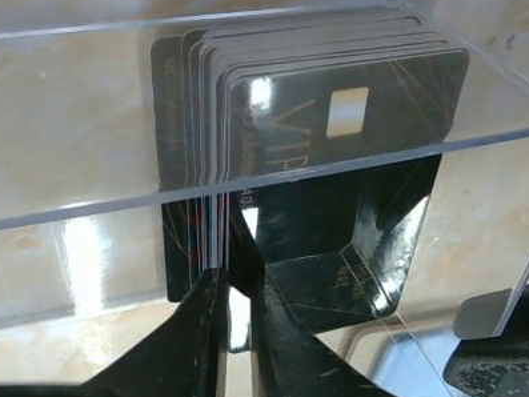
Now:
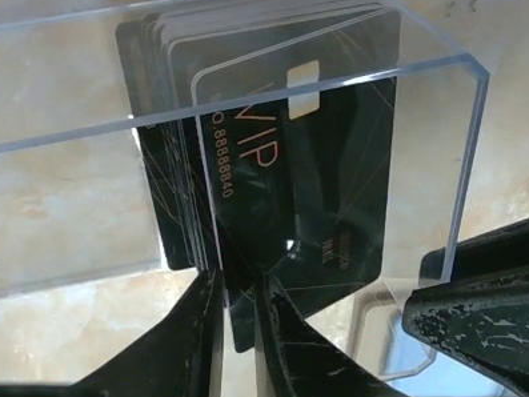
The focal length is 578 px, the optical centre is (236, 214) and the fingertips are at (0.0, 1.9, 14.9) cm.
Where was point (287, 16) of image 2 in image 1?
[347, 49]
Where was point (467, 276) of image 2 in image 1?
[525, 331]
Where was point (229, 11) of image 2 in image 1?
[283, 36]
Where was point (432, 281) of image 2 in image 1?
[483, 333]
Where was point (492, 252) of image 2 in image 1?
out of view
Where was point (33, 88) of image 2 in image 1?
[46, 105]
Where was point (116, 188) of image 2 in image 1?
[124, 216]
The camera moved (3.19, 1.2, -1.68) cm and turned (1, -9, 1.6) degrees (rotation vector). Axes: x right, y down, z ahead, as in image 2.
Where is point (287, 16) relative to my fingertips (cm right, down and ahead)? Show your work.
Same point in image 1: (347, 49)
Lens distortion: small
Without the rotation = (347, 49) rotated by (-1, 9, -1.6) degrees = (439, 49)
Disparity in x = 439 - 287 = 152 px
Pixels from centre = 439 - 236 = 203 px
Depth = (focal length * move right - pixels from centre * move ahead) / disparity = (578 * 3.19 - 203 * (-1.68)) / 152 = (1843.82 - (-341.04)) / 152 = 2184.86 / 152 = 14.4 cm
Right of the camera = (x - centre x) * depth / focal length = (287 - 236) * 14.4 / 578 = 1.3 cm
Down from the camera = (y - centre y) * depth / focal length = (16 - 214) * 14.4 / 578 = -4.9 cm
From the fingertips = (right, down, depth) - fingertips = (1.3, -4.9, 14.4) - (0.0, 1.9, 14.9) = (1.3, -6.8, -0.5) cm
Is that point where the fingertips would close? no
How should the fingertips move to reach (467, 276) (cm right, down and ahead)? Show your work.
Same point in image 1: (525, 331)
Lens distortion: small
Without the rotation = (525, 331) rotated by (-1, 9, -1.6) degrees = (655, 344)
Disparity in x = 655 - 467 = 188 px
Pixels from centre = 655 - 236 = 419 px
Depth = (focal length * move right - pixels from centre * move ahead) / disparity = (578 * 3.19 - 419 * (-1.68)) / 188 = (1843.82 - (-703.92)) / 188 = 2547.74 / 188 = 13.6 cm
Right of the camera = (x - centre x) * depth / focal length = (467 - 236) * 13.6 / 578 = 5.4 cm
Down from the camera = (y - centre y) * depth / focal length = (276 - 214) * 13.6 / 578 = 1.5 cm
From the fingertips = (right, down, depth) - fingertips = (5.4, 1.5, 13.6) - (0.0, 1.9, 14.9) = (5.4, -0.4, -1.3) cm
Is that point where the fingertips would close? no
